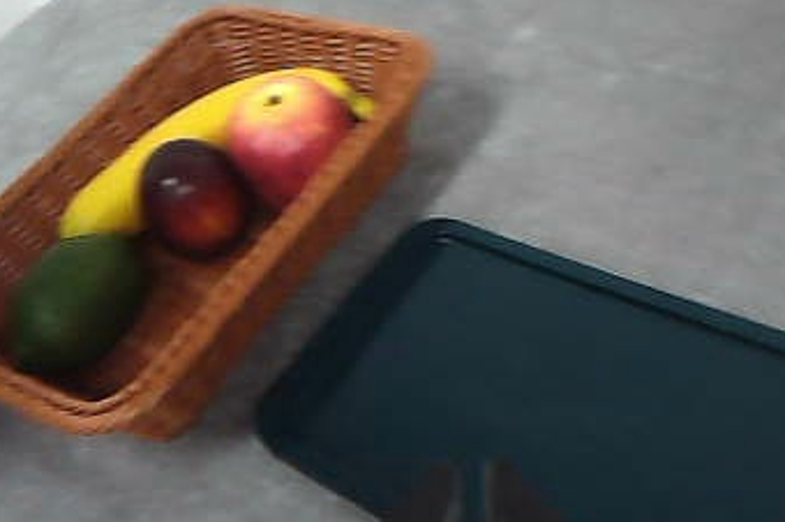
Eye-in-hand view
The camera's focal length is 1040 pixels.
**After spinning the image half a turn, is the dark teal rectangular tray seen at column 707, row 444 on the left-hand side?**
Yes

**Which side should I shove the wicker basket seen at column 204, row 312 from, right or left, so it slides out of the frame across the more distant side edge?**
Left

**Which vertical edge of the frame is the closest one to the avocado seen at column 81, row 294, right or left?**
Left

